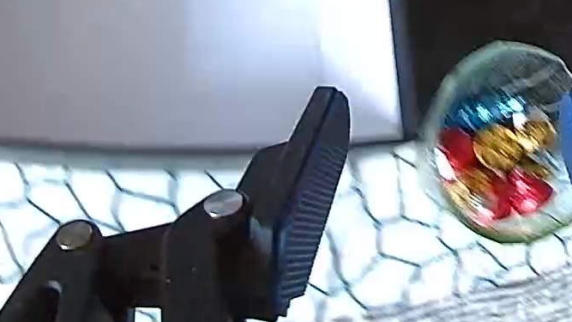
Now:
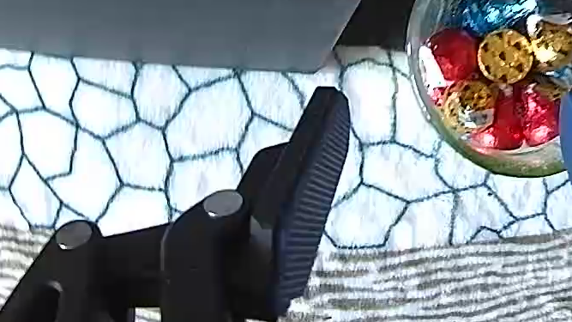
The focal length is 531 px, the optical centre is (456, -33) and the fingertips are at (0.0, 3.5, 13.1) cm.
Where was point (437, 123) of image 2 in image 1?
[443, 202]
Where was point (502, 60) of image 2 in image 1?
[495, 151]
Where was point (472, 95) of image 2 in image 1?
[475, 182]
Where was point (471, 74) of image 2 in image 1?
[472, 165]
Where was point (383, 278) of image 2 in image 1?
out of view
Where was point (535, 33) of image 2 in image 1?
[521, 128]
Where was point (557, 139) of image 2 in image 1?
[541, 211]
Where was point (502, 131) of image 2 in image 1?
[498, 206]
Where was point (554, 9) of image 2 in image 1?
[531, 102]
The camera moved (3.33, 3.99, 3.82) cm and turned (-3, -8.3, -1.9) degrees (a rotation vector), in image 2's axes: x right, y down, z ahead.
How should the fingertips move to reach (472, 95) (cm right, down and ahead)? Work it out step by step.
In image 1: (475, 182)
Lens distortion: large, but it has little effect on this depth
With the camera's turn undone = (475, 182) rotated by (3, 8.3, 1.9) degrees = (545, 155)
Disparity in x = 545 - 472 = 73 px
Pixels from centre = 545 - 456 = 89 px
Depth = (focal length * move right - pixels from centre * move ahead) / disparity = (531 * 3.33 - 89 * 3.82) / 73 = (1768.23 - 339.98) / 73 = 1428.25 / 73 = 19.6 cm
Right of the camera = (x - centre x) * depth / focal length = (472 - 456) * 19.6 / 531 = 0.6 cm
Down from the camera = (y - centre y) * depth / focal length = (95 - (-33)) * 19.6 / 531 = 4.7 cm
From the fingertips = (right, down, depth) - fingertips = (0.6, 4.7, 19.6) - (0.0, 3.5, 13.1) = (0.6, 1.2, 6.5) cm
Between the fingers? no
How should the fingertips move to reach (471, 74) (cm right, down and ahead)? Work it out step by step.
In image 1: (472, 165)
Lens distortion: small
With the camera's turn undone = (472, 165) rotated by (3, 8.3, 1.9) degrees = (543, 138)
Disparity in x = 543 - 471 = 72 px
Pixels from centre = 543 - 456 = 87 px
Depth = (focal length * move right - pixels from centre * move ahead) / disparity = (531 * 3.33 - 87 * 3.82) / 72 = (1768.23 - 332.34) / 72 = 1435.89 / 72 = 19.9 cm
Right of the camera = (x - centre x) * depth / focal length = (471 - 456) * 19.9 / 531 = 0.6 cm
Down from the camera = (y - centre y) * depth / focal length = (74 - (-33)) * 19.9 / 531 = 4.0 cm
From the fingertips = (right, down, depth) - fingertips = (0.6, 4.0, 19.9) - (0.0, 3.5, 13.1) = (0.6, 0.5, 6.8) cm
Between the fingers? no
